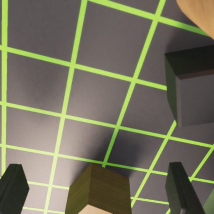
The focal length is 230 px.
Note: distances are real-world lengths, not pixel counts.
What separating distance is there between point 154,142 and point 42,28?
0.310 ft

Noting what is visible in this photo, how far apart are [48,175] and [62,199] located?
0.030 m

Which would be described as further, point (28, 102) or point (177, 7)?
point (28, 102)

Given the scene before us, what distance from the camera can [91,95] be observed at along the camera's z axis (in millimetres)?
130

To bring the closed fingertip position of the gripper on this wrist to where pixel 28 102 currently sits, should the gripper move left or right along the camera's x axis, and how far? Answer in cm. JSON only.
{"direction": "left", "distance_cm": 4.0}

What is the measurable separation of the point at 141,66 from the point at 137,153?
64 mm

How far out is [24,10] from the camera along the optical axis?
10.6cm

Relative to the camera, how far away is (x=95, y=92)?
0.129 meters

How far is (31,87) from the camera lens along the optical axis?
0.419ft

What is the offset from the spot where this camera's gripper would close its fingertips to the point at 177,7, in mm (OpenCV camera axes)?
(38, -84, -25)

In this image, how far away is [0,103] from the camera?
13.4cm

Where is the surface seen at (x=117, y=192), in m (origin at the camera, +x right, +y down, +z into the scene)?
(0.007, 0.057, 0.153)

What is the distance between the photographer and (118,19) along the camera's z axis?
107 millimetres

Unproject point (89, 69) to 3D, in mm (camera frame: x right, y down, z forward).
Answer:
(-9, -20, 121)

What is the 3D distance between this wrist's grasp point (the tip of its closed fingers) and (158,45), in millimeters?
77

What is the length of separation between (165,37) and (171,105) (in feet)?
0.112

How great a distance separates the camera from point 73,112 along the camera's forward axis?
0.137 meters

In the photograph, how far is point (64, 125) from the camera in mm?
142

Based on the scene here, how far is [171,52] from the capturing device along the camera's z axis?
0.370 ft

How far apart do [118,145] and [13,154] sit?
71 mm

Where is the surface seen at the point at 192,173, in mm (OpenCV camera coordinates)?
(63, 49, 166)

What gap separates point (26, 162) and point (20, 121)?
3.6 centimetres

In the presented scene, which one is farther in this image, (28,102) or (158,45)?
(28,102)
